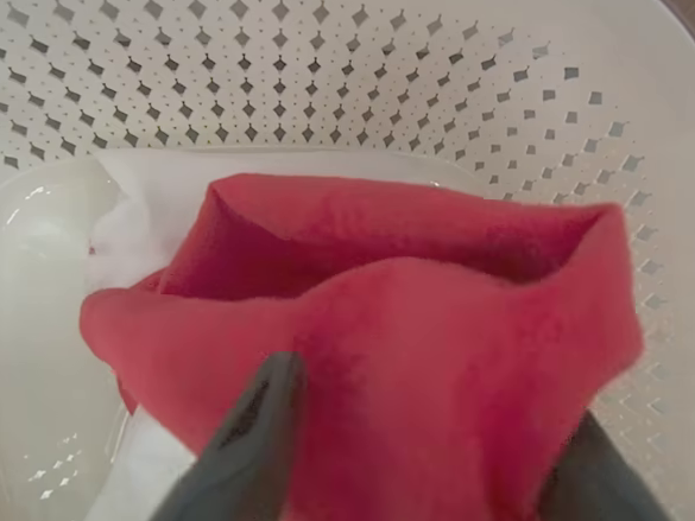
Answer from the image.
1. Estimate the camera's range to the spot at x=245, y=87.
Approx. 26 centimetres
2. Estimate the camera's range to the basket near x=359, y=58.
Approx. 23 centimetres
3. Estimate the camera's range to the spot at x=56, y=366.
Approx. 26 centimetres
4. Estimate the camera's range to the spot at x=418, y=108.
Approx. 26 centimetres
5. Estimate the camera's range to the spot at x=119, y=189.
Approx. 27 centimetres
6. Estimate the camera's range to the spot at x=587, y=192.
Approx. 21 centimetres
